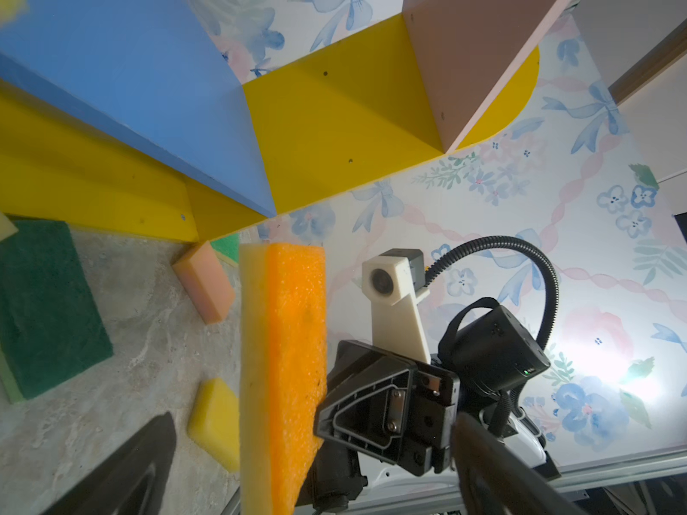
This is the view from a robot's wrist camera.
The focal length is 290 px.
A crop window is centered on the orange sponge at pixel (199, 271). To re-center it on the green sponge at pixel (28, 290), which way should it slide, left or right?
Left
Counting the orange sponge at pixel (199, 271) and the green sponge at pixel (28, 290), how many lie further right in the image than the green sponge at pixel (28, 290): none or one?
One
